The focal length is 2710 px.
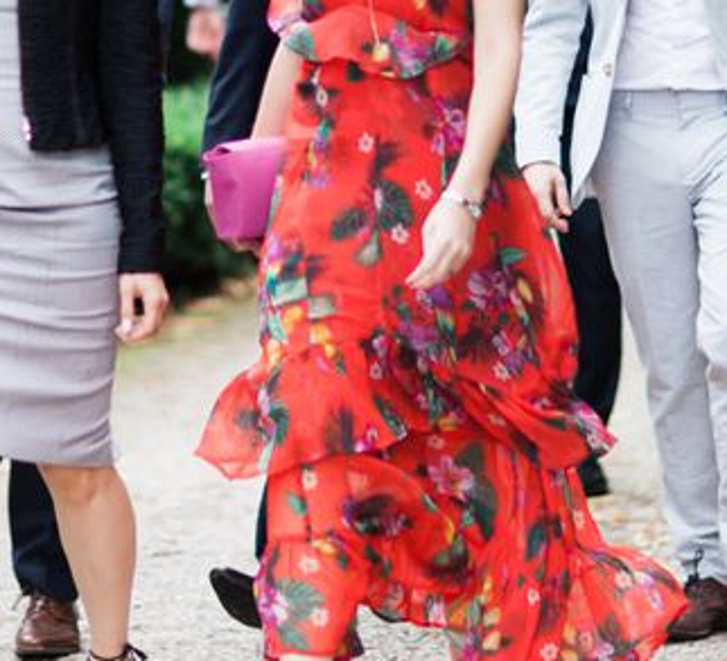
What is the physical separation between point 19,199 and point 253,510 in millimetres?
3018

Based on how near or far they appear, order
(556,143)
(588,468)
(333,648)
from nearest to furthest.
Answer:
(333,648) → (556,143) → (588,468)

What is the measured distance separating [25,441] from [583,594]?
3.39ft

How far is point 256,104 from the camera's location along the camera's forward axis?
19.8ft

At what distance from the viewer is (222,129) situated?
19.7 ft

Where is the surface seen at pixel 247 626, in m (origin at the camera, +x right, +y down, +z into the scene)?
(-0.27, 0.68, 6.29)

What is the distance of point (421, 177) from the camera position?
15.6 feet

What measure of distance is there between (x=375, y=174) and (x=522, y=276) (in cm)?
34

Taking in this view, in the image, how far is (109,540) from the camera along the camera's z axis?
16.5 feet

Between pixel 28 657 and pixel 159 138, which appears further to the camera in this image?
pixel 28 657

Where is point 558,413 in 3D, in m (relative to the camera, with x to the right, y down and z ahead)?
(0.35, 0.15, 4.85)

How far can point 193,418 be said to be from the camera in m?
8.97

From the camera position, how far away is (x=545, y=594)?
15.8 feet

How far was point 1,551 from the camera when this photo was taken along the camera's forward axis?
7302 mm

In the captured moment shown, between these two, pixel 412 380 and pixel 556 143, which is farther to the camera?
pixel 556 143

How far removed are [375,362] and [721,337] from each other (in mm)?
1396

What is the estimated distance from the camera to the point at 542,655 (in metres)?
4.80

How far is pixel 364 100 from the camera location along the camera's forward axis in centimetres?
475

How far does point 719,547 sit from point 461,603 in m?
1.48

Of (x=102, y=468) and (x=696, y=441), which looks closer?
(x=102, y=468)

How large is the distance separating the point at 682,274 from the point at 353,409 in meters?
1.55

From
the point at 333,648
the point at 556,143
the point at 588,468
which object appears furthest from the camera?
the point at 588,468

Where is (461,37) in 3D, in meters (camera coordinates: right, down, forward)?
(0.17, -0.52, 4.75)
